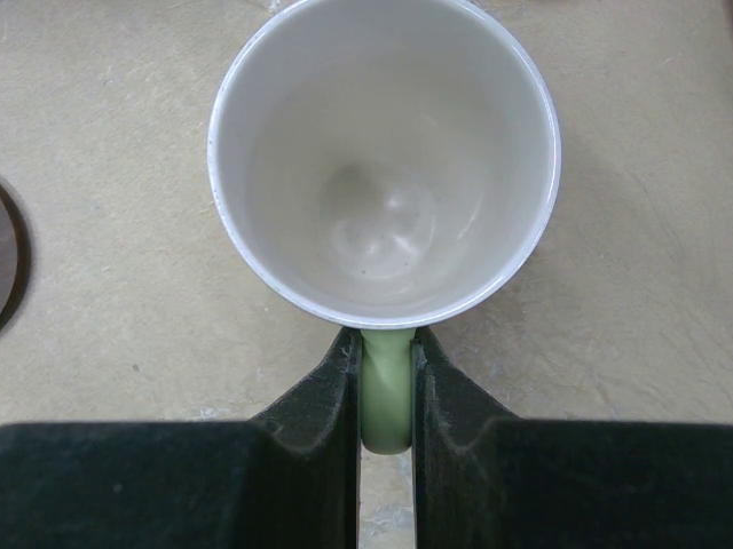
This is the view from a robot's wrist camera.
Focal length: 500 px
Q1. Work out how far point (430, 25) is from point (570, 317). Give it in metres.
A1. Looks like 0.15 m.

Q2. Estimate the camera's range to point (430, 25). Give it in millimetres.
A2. It's about 121 mm away.

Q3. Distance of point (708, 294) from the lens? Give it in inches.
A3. I'd estimate 9 in.

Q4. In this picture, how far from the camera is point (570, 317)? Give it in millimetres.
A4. 223 mm, roughly.

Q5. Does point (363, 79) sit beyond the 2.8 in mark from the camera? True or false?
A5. True.

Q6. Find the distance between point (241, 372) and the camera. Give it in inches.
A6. That's 9 in.

